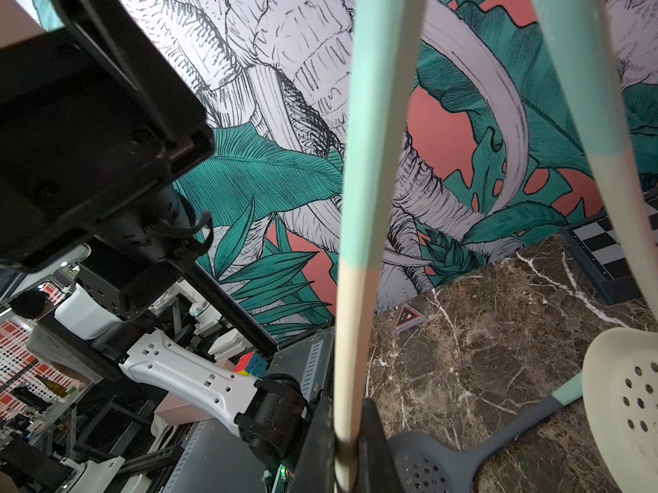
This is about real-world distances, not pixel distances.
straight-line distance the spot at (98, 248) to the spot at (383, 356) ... 44 cm
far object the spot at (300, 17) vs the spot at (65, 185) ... the spot at (300, 17)
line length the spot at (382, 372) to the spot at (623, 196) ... 45 cm
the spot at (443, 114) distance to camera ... 45 cm
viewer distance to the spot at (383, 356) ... 51 cm
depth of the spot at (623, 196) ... 9 cm
